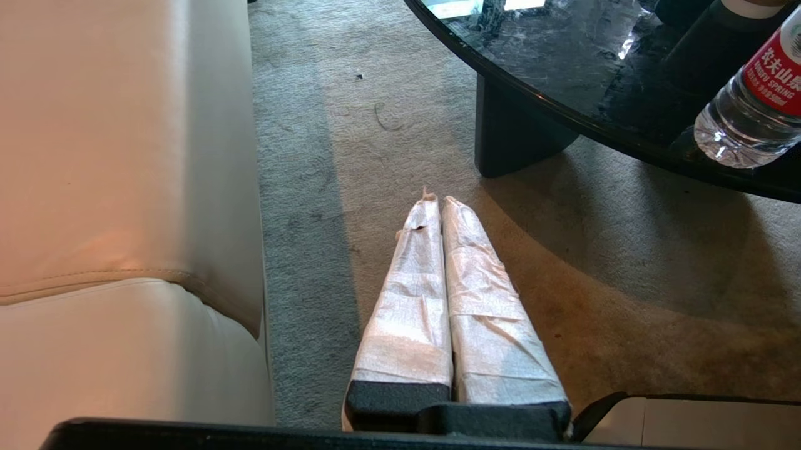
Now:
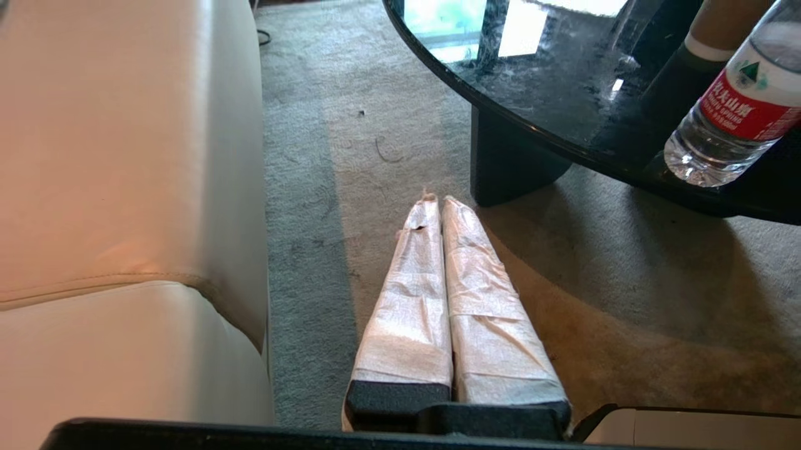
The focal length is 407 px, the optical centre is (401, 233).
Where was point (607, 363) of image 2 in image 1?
[613, 339]
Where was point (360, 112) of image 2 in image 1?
[358, 76]
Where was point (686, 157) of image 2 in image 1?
[718, 134]
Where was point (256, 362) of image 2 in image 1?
[251, 349]
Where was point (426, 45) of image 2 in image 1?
[427, 5]
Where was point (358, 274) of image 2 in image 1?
[358, 250]
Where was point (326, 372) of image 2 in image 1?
[327, 350]
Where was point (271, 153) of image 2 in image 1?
[264, 121]
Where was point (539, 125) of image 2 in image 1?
[553, 98]
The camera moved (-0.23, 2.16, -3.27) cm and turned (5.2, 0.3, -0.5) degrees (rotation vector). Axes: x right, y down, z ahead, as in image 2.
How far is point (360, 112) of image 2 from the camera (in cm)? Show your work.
Same point in image 1: (358, 76)
Lens distortion: small
Without the rotation = (358, 76) rotated by (-5.2, -0.3, 0.5) degrees = (358, 117)
Disparity in y = 117 - 112 = 5 px, too small to triangulate
Depth ≈ 109.7 cm
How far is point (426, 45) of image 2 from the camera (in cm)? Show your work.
Same point in image 1: (427, 5)
Lens distortion: small
Without the rotation = (427, 5) rotated by (-5.2, -0.3, 0.5) degrees = (425, 52)
Disparity in y = 52 - 45 = 7 px, too small to triangulate
Depth ≈ 49.9 cm
